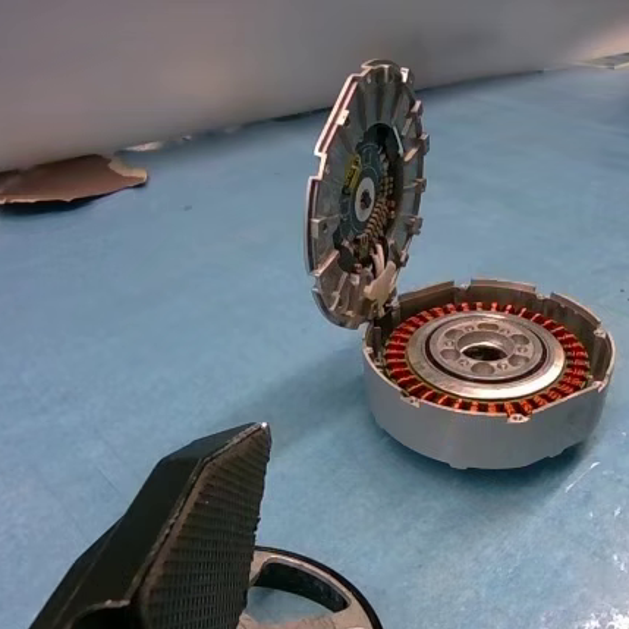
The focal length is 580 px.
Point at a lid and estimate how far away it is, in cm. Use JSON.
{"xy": [368, 184], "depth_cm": 20.4}
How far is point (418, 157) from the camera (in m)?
0.225
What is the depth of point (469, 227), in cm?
39.2
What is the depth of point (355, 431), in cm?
24.1
